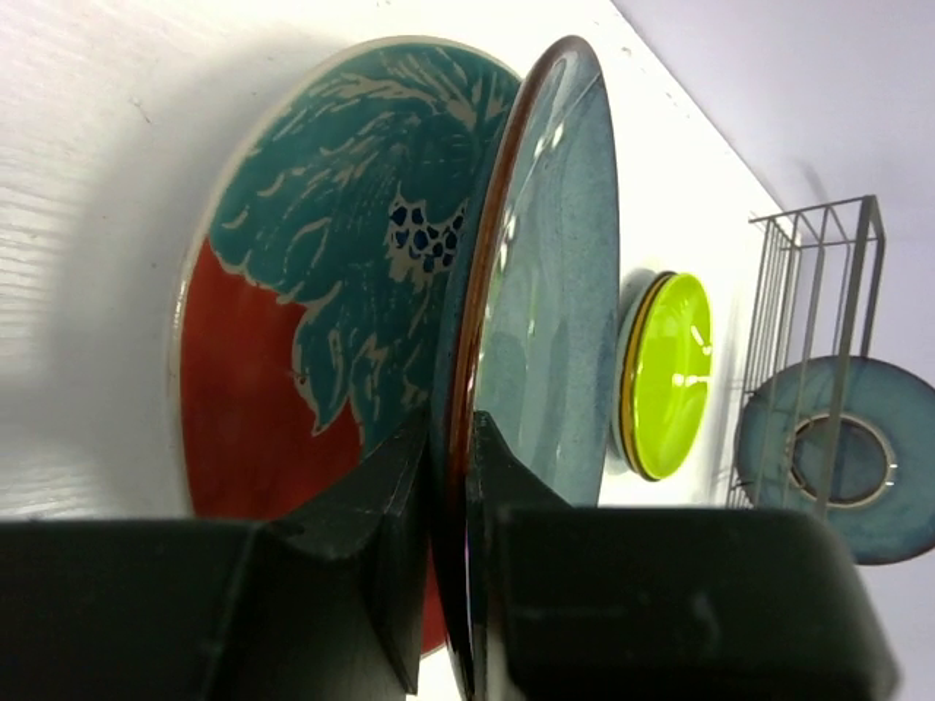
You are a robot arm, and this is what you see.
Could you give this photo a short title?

Gripper Holding a Plate

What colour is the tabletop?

White

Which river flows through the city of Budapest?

The Danube flows through Budapest.

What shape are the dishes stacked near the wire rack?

Round

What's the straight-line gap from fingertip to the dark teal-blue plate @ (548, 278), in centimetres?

9.4 cm

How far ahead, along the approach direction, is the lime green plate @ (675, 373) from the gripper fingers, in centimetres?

18.5 cm

